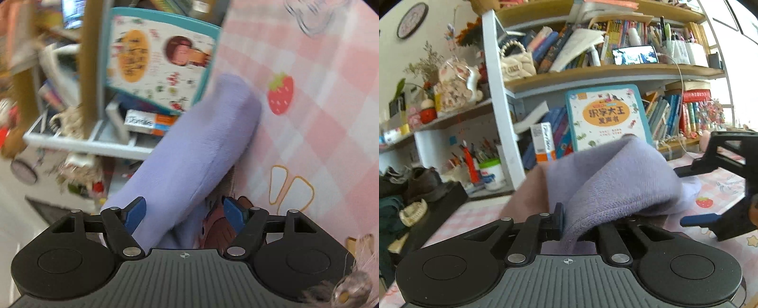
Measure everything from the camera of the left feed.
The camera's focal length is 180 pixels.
Give the 3D distance separating point column 131, row 117 and the tablecloth seen at column 320, row 142. Use centimetres.
50.4cm.
the depth at the tablecloth seen at column 320, row 142? Use centimetres.
9.2cm.
I'm wondering how far point column 232, row 110 is from point column 257, row 200. Use centimetres.
8.8cm.
Which one is deeper in the image, point column 263, row 225 or point column 257, row 200?
Point column 257, row 200.
